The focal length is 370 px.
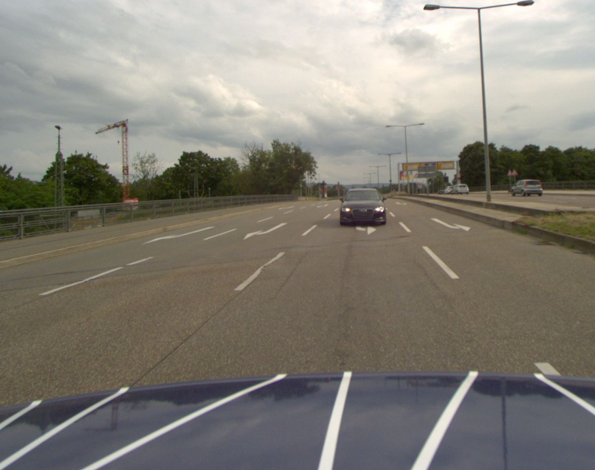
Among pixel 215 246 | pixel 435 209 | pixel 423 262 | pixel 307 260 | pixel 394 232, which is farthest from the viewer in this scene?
pixel 435 209

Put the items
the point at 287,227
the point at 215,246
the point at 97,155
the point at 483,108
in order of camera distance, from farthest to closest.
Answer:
the point at 97,155
the point at 483,108
the point at 287,227
the point at 215,246

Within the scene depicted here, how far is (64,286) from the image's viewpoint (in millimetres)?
7960

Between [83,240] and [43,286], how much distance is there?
6.72 meters

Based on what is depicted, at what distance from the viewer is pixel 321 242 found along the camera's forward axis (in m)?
11.0

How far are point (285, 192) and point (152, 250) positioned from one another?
5125cm

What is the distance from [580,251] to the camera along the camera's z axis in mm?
7227

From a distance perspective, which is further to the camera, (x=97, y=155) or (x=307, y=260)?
(x=97, y=155)

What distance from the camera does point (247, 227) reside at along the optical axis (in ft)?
57.1

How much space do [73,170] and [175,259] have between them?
86.5 m

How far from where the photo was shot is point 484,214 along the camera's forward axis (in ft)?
51.8

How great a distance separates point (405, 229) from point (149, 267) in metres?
8.66

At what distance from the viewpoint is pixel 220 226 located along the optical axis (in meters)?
18.7

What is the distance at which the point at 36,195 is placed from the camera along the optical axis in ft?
212

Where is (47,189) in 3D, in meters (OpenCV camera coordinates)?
(-39.88, -7.82, 66.58)

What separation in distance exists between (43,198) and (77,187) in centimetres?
1593

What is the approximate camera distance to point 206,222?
20.6m

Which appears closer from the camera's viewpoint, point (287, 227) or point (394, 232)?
point (394, 232)

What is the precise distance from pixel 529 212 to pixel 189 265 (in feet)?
39.1

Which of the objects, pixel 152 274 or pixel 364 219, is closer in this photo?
pixel 152 274

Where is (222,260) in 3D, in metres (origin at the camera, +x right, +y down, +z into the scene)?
(-1.69, 0.57, 9.42)

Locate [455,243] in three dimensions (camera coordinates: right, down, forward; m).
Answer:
(4.57, 0.25, 10.22)

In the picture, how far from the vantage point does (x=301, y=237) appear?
1243 centimetres
